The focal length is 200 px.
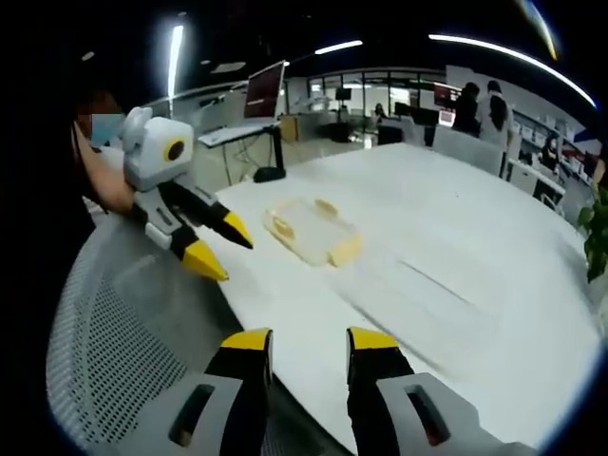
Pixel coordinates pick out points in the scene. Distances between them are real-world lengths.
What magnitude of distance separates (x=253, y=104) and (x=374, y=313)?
0.892 meters

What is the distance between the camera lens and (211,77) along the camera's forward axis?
12.373ft

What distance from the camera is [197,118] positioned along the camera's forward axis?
424.2 cm

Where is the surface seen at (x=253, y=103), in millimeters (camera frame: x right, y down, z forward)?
(-235, -571, 721)

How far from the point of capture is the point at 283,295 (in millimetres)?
244

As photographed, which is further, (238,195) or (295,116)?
(295,116)

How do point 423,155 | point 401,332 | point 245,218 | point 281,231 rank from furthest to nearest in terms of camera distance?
1. point 423,155
2. point 245,218
3. point 281,231
4. point 401,332

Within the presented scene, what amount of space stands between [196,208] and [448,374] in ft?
1.138

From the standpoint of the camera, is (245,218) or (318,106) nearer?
(245,218)

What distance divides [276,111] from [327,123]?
4.832 metres

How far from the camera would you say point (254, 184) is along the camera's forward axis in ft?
1.832

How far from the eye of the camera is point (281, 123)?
15.198ft

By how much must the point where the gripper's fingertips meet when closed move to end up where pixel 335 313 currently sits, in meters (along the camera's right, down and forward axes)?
(0.022, 0.038, 0.092)

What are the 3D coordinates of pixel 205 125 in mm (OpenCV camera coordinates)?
(-2782, -2971, 4442)

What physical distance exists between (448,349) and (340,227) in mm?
263

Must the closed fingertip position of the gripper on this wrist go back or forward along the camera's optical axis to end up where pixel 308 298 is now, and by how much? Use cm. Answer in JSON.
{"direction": "forward", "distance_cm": 11.2}

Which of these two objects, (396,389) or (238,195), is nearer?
(396,389)

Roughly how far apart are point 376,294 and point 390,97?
228.04 inches

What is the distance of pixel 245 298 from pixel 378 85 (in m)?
5.991

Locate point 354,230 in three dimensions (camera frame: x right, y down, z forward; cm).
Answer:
(8.4, -0.6, 34.5)

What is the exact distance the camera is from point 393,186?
49.8cm

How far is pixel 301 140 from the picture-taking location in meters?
4.676

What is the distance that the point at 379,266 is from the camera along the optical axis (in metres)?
0.273

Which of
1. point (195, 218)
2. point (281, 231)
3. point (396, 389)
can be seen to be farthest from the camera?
point (281, 231)

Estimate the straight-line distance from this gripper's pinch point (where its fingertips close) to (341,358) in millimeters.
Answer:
88

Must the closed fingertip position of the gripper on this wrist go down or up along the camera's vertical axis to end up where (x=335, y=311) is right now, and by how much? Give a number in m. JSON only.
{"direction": "down", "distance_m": 0.035}

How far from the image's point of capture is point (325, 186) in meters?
0.508
